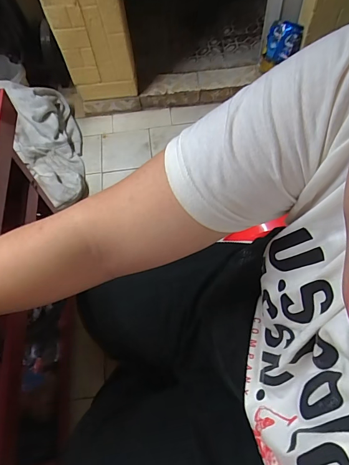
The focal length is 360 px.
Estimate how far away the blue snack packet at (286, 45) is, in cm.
143.3
